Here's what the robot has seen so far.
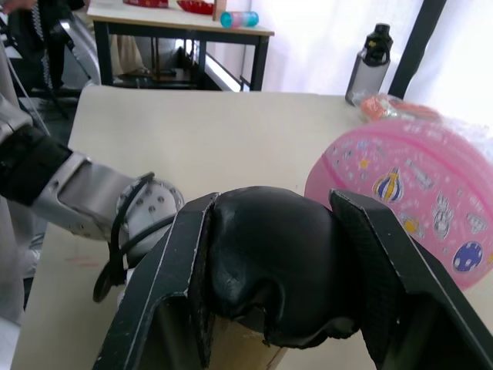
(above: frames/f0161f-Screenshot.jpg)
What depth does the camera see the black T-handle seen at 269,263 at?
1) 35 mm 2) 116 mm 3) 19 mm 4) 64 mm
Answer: 4) 64 mm
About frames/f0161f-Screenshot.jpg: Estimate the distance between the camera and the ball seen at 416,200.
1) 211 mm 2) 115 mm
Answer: 1) 211 mm
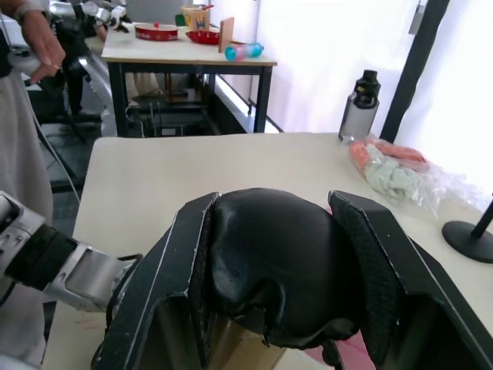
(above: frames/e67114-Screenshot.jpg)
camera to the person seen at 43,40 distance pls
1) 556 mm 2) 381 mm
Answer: 1) 556 mm
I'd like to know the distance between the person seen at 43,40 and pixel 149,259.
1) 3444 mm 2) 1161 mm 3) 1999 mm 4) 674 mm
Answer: 4) 674 mm
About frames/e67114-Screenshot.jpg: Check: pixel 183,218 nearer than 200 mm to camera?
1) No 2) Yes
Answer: 2) Yes
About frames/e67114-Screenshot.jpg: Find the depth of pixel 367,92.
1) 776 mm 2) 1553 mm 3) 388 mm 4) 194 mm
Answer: 1) 776 mm
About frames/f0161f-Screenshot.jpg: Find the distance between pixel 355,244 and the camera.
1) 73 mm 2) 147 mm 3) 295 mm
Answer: 1) 73 mm
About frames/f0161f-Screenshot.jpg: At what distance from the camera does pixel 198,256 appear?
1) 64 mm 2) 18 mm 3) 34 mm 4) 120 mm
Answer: 1) 64 mm
